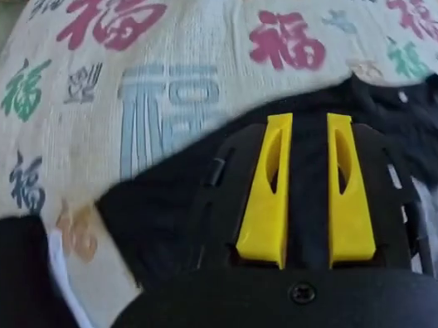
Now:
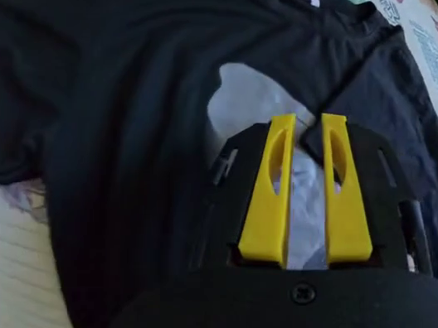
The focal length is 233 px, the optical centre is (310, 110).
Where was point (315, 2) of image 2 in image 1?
[403, 97]
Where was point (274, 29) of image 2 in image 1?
[388, 138]
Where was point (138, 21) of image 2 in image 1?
[314, 167]
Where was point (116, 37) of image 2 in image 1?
[306, 183]
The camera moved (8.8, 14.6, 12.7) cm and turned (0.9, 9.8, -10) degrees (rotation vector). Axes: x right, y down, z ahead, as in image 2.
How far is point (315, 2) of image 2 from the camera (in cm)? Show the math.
Same point in image 1: (403, 97)
Lens distortion: too large to triangulate
Depth: about 28.2 cm
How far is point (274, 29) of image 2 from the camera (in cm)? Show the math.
Same point in image 1: (388, 138)
Lens distortion: small
With the camera's turn undone = (388, 138) rotated by (-0.9, -9.8, 10) degrees = (340, 150)
Parallax in y = 150 - 29 = 121 px
Pixels from centre = 150 - 110 = 40 px
Depth = (focal length * move down - pixels from centre * move ahead) / parallax = (233 * 14.6 - 40 * 12.7) / 121 = (3401.8 - 508) / 121 = 2893.8 / 121 = 23.9 cm
